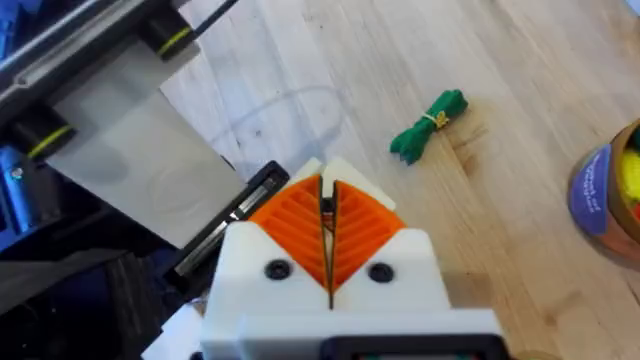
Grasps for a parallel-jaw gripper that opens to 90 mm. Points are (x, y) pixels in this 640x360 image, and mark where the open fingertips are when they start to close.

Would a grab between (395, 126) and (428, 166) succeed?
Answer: Yes

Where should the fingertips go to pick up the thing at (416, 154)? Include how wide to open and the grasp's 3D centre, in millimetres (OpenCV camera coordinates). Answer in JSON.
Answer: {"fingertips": [[412, 115], [444, 140]], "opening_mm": 45, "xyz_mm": [118, -53, 416]}

